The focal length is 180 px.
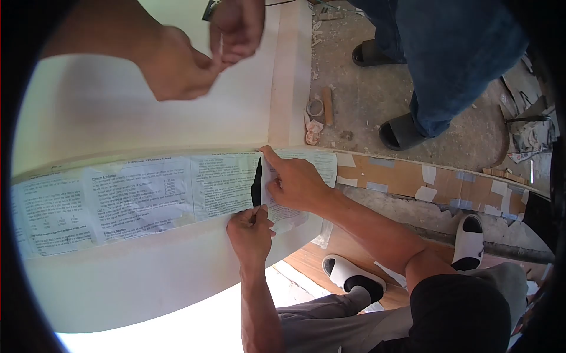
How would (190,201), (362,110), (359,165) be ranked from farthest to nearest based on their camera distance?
(362,110) > (359,165) > (190,201)

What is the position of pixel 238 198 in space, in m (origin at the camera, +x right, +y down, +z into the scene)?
(-0.087, 0.028, 0.306)

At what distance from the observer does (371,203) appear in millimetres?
580

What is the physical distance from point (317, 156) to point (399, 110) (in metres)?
0.404

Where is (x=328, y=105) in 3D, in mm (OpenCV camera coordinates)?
(172, -331, 723)

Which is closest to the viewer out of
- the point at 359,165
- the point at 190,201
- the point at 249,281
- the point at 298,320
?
the point at 190,201

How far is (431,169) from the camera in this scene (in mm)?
389

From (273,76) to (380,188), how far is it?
2.144 ft

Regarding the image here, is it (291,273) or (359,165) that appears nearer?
(359,165)

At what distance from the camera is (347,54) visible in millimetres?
624

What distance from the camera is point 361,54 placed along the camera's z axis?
54.6 centimetres

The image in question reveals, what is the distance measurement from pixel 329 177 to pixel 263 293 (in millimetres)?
400

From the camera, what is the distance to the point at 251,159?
315 millimetres

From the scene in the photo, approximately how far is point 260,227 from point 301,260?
52.8cm

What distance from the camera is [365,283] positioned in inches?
20.22

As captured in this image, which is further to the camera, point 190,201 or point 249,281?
point 249,281

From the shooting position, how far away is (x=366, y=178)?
1.715 ft

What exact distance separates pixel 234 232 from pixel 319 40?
922 mm

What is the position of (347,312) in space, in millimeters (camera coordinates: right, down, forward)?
(167, 368, 390)

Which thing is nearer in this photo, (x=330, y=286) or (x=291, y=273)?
(x=330, y=286)

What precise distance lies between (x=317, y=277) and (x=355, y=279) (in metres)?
0.208

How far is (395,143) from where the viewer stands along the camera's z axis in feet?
1.780

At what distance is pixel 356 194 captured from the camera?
0.606 meters
